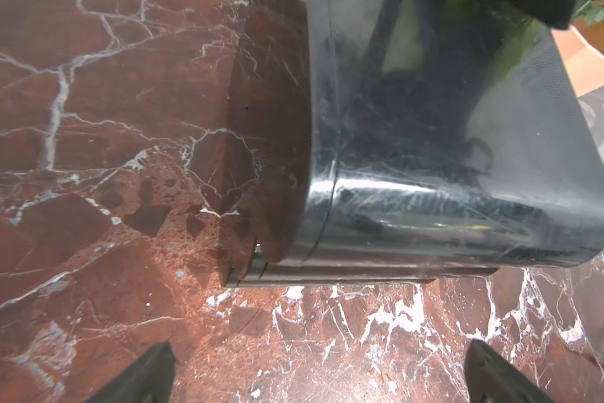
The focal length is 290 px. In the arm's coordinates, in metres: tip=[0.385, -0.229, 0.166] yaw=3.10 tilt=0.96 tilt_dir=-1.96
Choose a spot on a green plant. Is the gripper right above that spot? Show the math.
Green plant: at (592, 3)
Going straight down, the gripper lands at: (229, 340)
Error right in the picture ≈ 0.305 m
Error up in the picture ≈ 0.298 m
Picture right, in the arm's axes = (cos(yaw), sin(yaw)) = (cos(3.10), sin(3.10)) = (-0.999, 0.042)
Picture up, in the arm's axes = (-sin(yaw), cos(yaw)) = (-0.042, -0.999)
Move = error right * picture right + error up * picture up = 0.305 * (-0.999, 0.042) + 0.298 * (-0.042, -0.999) = (-0.317, -0.285) m
Goal = tip + move = (0.385, -0.229) + (-0.317, -0.285) = (0.068, -0.514) m
Distance to move = sqrt((-0.317)^2 + (-0.285)^2) = 0.426 m
Lined up (within 0.02 m)? 0.426 >= 0.02, so no
